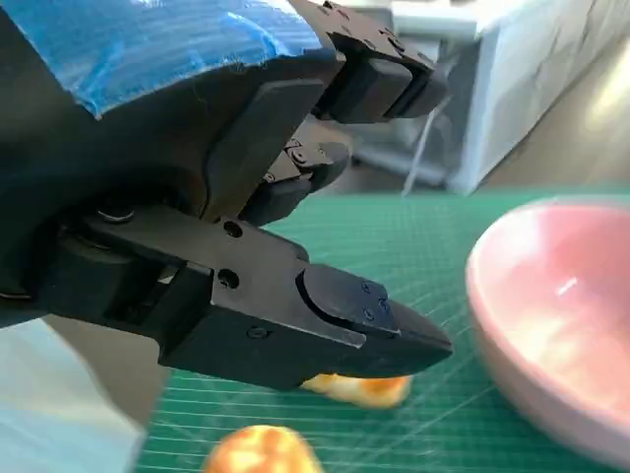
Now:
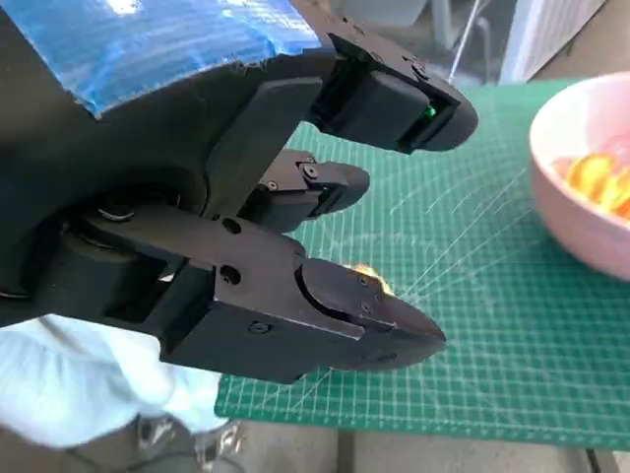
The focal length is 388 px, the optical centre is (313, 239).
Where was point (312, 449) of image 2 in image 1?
out of view
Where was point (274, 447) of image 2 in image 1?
out of view
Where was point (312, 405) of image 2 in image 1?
out of view
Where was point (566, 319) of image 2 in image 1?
out of view
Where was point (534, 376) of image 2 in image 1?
out of view
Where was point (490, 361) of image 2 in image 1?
out of view
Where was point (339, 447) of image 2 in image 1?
out of view
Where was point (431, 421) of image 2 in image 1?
out of view
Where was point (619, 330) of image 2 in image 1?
out of view
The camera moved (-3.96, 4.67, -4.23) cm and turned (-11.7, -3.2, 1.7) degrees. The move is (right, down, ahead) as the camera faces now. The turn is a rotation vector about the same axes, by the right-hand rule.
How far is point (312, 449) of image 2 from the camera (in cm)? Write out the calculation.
Same point in image 1: out of view, so can't triangulate
Depth by eye ≈ 90.7 cm
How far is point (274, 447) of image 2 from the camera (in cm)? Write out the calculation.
Same point in image 1: out of view, so can't triangulate
Depth by eye ≈ 92.0 cm
